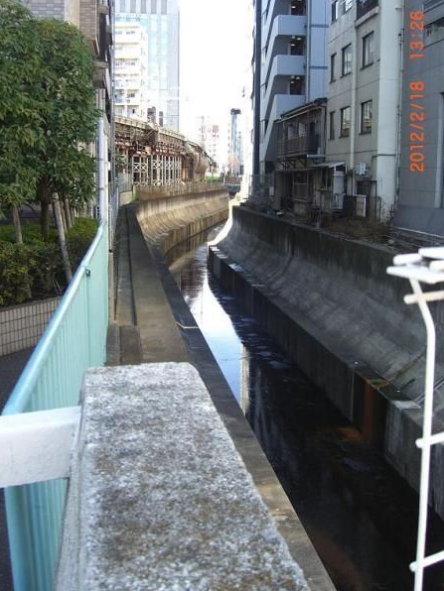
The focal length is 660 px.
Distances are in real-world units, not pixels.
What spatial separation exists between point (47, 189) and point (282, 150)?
101 ft

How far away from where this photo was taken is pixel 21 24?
9895mm

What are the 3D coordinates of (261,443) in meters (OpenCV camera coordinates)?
(0.75, 2.82, 12.65)

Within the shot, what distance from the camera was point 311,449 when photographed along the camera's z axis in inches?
478

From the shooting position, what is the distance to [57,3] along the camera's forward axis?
50.4 ft

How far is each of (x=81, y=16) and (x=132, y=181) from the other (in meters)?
32.5

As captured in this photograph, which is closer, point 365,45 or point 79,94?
point 79,94

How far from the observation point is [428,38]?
20564 mm

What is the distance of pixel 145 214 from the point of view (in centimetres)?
3859

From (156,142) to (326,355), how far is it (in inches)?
1769

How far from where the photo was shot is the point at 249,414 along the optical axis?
46.7ft

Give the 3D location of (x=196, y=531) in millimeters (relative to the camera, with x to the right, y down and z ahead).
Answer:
(-58, 532, 1499)

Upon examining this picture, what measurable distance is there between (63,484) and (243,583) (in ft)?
3.84

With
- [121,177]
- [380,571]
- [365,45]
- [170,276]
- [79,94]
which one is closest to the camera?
[380,571]

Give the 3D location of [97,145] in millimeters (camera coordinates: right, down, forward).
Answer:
(-1969, -2387, 10542)

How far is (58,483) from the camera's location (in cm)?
228

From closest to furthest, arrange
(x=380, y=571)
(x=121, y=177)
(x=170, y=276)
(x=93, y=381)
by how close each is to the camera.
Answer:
1. (x=93, y=381)
2. (x=380, y=571)
3. (x=170, y=276)
4. (x=121, y=177)

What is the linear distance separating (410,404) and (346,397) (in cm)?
266

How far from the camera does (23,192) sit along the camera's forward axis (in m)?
9.37

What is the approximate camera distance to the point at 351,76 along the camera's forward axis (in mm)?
26366

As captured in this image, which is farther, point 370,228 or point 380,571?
point 370,228

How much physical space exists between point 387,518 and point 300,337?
7976 mm

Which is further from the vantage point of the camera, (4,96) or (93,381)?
(4,96)
